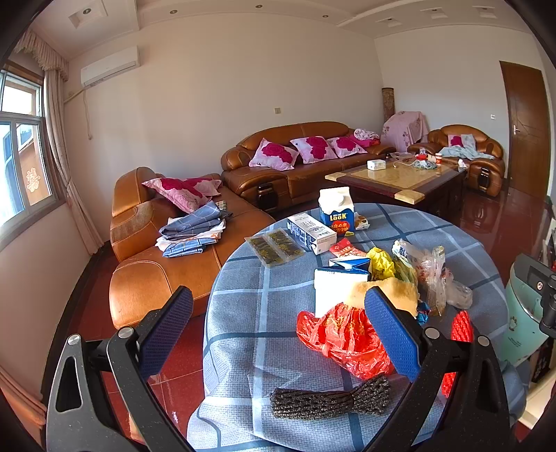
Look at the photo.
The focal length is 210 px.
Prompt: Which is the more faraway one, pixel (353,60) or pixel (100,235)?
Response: Pixel (353,60)

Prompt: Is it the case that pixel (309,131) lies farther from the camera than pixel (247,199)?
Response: Yes

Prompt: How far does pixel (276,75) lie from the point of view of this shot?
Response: ~8.1 ft

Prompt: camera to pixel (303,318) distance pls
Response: ~0.9 ft

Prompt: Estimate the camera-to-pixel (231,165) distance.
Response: ~7.6 ft

